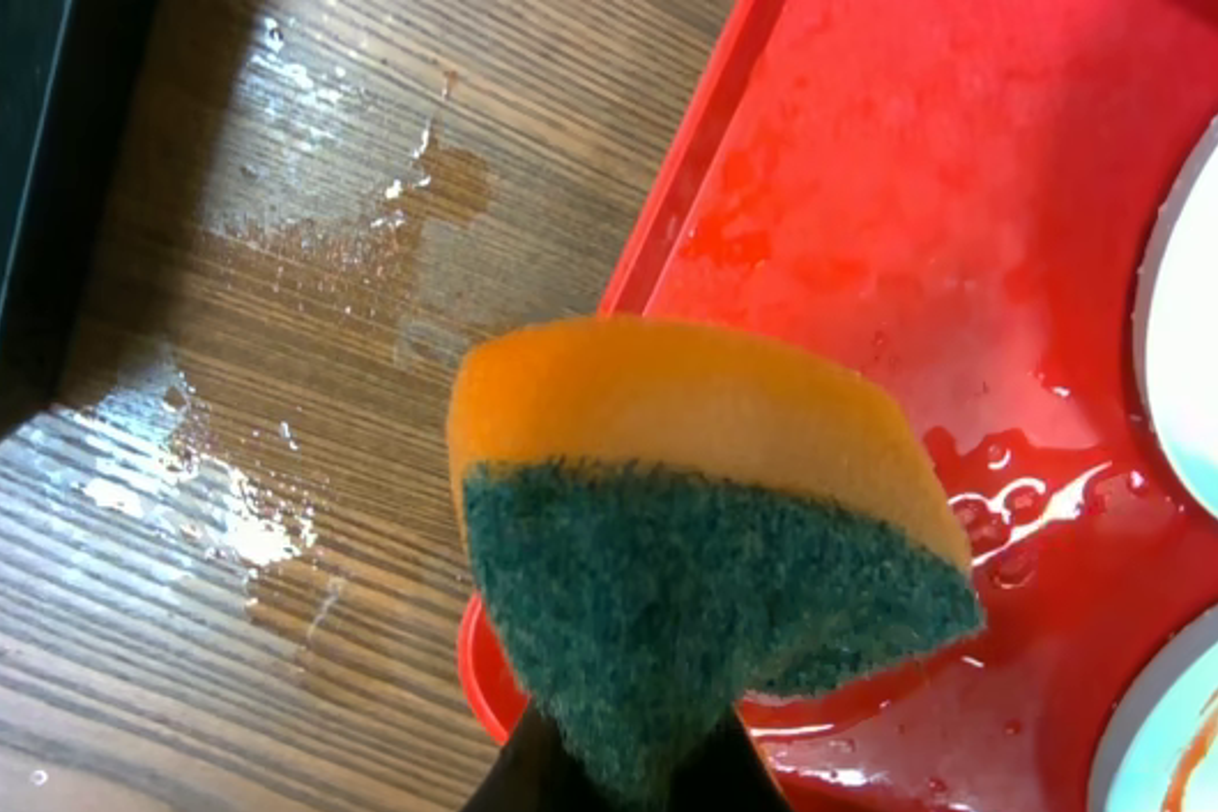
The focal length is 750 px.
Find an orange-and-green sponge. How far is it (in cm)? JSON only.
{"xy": [701, 530], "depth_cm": 6.3}
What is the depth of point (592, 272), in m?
0.21
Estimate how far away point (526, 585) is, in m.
0.06
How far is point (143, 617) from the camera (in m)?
0.23
